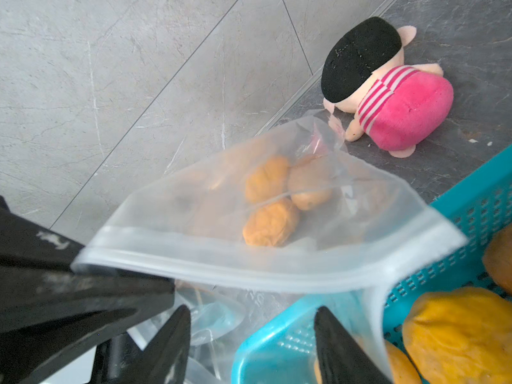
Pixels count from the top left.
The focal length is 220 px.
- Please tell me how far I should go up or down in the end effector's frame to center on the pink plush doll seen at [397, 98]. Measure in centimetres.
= up: 6.8
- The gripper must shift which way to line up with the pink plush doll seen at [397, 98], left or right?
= right
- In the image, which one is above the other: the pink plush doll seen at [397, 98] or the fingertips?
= the pink plush doll seen at [397, 98]
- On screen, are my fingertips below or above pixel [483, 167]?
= below
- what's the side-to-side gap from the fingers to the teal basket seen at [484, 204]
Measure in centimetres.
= right: 17.2
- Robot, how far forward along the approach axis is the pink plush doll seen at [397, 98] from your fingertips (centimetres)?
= 21.1
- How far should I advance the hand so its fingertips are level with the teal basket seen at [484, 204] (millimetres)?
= 80
